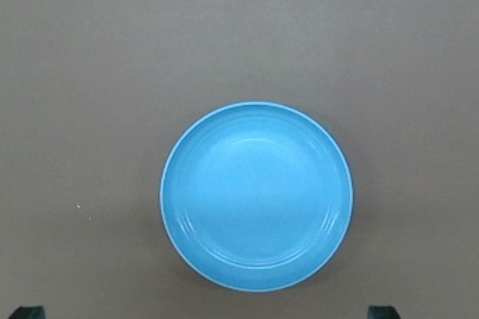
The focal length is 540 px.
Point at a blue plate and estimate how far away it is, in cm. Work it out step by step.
Pixel: (255, 185)
Opposite edges: (171, 239), (341, 154)
Size in pixels = √((341 - 171)² + (239 - 154)²) = 190 px
Physical size ≈ 19.7 cm
Distance = focal length × physical size / size in pixels = 540 × 19.7 / 190 = 56.0 cm
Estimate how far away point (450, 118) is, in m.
0.574
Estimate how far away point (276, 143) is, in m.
0.574
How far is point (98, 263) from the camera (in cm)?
58.9
